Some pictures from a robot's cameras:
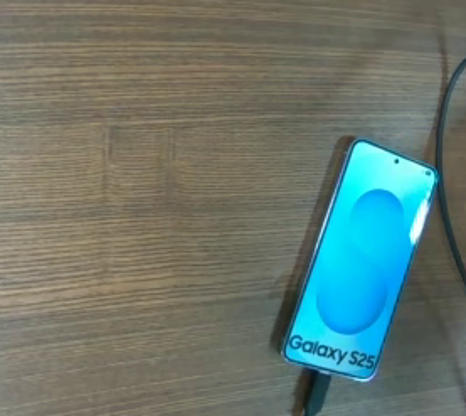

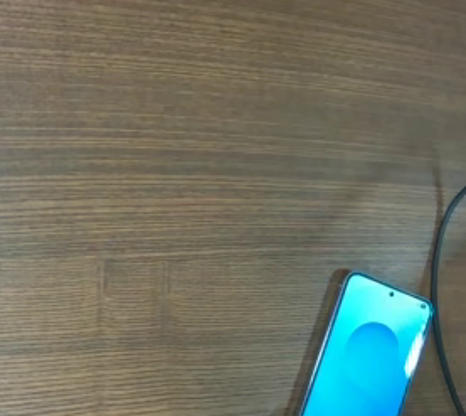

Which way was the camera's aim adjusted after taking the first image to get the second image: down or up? Up
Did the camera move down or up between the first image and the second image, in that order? Up
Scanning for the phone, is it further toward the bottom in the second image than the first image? Yes
